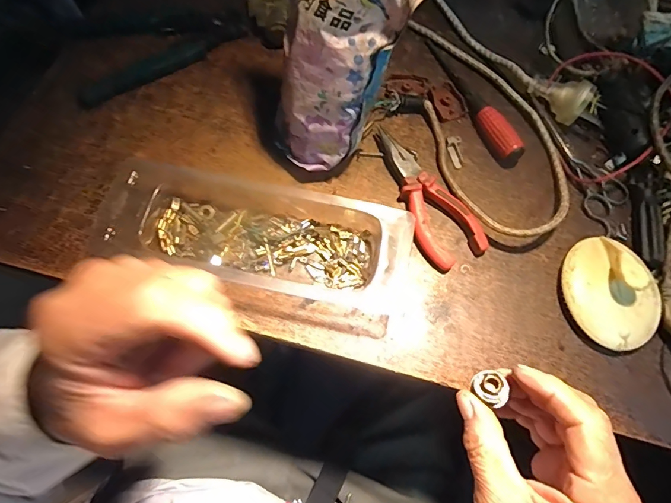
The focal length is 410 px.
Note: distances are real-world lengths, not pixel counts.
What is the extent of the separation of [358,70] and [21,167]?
12.29 inches

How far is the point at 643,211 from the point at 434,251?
192mm

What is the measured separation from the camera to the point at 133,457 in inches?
20.73

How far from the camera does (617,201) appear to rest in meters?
0.378

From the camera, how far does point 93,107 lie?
1.277 ft

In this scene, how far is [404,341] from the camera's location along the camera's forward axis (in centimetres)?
32.8

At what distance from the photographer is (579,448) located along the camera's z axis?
0.673 ft

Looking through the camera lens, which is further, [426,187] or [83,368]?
[426,187]

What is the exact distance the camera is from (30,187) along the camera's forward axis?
0.359 metres

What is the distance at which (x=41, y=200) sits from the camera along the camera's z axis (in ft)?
1.176

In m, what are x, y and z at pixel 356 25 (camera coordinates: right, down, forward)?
(0.014, -0.150, 0.269)

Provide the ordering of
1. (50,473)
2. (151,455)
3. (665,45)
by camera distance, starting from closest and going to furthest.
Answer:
(50,473) → (665,45) → (151,455)

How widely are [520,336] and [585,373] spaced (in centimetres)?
5.6

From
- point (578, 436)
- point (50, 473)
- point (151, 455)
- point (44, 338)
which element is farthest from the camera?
point (151, 455)

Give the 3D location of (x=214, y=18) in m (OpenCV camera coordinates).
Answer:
(-0.127, -0.245, 0.427)

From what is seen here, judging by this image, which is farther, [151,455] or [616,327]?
[151,455]

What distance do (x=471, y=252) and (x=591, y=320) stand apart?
0.105m

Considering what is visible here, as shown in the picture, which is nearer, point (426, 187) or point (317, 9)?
point (317, 9)

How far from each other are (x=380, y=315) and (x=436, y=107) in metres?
0.217

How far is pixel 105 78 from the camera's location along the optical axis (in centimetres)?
39.5

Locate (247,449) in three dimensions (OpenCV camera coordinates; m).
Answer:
(-0.118, 0.266, 0.544)

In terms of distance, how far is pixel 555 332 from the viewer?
0.333m

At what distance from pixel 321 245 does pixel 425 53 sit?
254 millimetres
